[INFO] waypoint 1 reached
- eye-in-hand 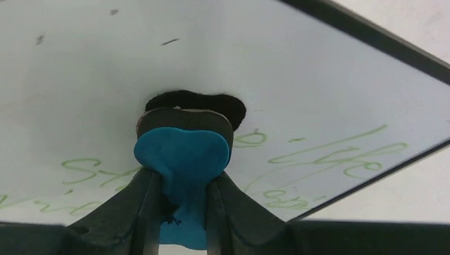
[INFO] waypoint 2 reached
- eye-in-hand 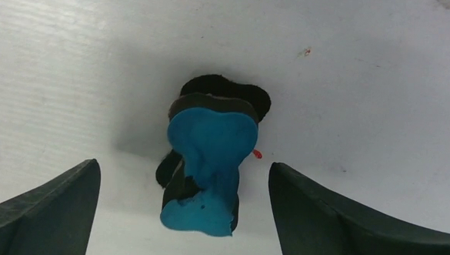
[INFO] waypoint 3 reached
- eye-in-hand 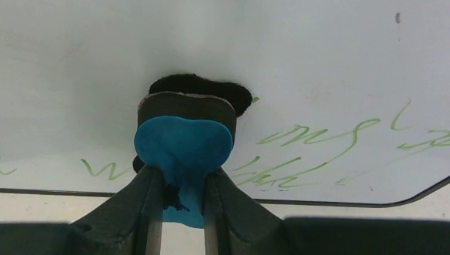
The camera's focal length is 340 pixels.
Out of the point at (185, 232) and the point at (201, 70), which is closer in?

the point at (201, 70)

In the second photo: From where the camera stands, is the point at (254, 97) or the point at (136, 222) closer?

the point at (254, 97)

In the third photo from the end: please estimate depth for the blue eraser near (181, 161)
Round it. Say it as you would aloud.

five inches

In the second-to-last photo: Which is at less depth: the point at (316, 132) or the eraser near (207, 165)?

the eraser near (207, 165)

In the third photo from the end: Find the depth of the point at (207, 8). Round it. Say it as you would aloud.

four inches

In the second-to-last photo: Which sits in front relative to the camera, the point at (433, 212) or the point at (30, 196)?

the point at (30, 196)

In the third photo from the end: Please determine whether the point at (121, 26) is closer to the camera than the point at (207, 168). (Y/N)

Y

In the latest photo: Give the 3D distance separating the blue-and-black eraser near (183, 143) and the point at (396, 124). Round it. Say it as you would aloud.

four inches

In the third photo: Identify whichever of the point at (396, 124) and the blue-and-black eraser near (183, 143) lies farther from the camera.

the point at (396, 124)

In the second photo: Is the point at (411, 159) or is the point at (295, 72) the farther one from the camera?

the point at (411, 159)

